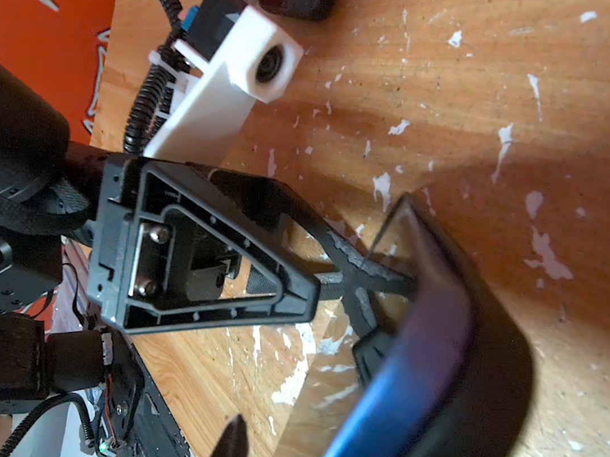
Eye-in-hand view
Pixel column 410, row 89 lies at roughly 19.2 cm from the camera.
The picture puts pixel column 130, row 73 at a depth of 50.1 cm.
Pixel column 310, row 163 sits 24.0 cm from the camera.
